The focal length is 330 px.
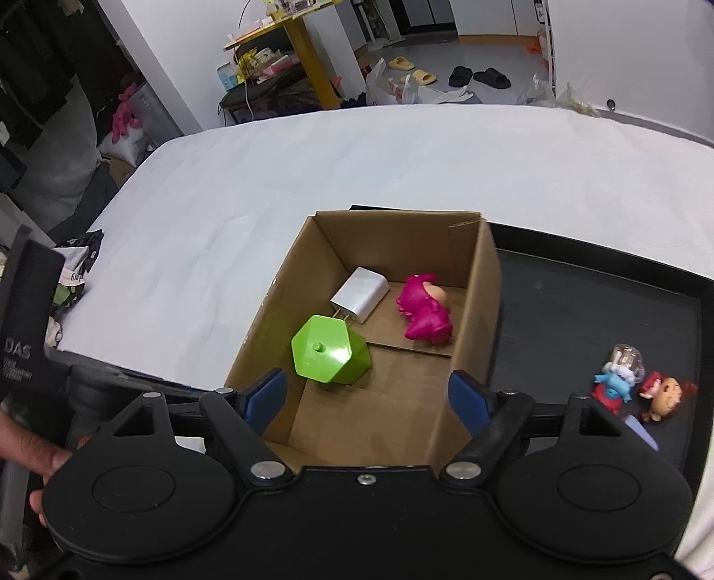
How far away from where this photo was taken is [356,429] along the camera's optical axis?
26.3 cm

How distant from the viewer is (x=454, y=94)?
1.416m

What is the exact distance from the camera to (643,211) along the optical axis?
11.60 inches

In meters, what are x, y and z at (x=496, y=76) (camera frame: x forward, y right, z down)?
(1.347, 0.655, -1.129)

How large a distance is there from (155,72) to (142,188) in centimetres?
84.6

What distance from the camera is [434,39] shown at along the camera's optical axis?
2109 mm

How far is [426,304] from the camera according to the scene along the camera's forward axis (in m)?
0.271

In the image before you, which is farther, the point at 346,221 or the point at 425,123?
the point at 425,123

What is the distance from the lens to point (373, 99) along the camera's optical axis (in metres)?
1.357

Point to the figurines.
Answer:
(666, 399)

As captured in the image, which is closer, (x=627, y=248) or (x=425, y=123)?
(x=627, y=248)

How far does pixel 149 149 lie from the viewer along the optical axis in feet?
6.113

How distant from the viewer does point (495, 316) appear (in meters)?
0.247

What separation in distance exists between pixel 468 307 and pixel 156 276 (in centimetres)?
56.2

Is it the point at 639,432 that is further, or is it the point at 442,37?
the point at 442,37

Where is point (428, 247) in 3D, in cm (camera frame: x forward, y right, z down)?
(27.3, 4.9, -4.1)

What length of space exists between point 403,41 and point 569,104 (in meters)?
2.001

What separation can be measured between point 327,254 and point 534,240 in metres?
0.201
